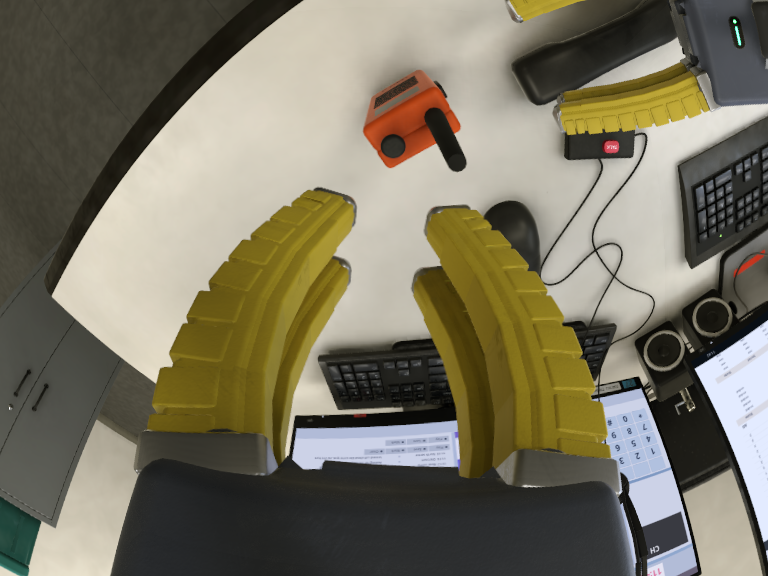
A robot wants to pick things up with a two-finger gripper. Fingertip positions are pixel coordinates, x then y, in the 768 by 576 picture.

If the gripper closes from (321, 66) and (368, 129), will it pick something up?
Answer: No

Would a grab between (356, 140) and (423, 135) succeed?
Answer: No

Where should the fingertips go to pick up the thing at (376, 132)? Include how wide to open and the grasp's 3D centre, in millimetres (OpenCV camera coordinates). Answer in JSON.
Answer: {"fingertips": [[402, 170], [495, 118]], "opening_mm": 53, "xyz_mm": [31, -69, 161]}

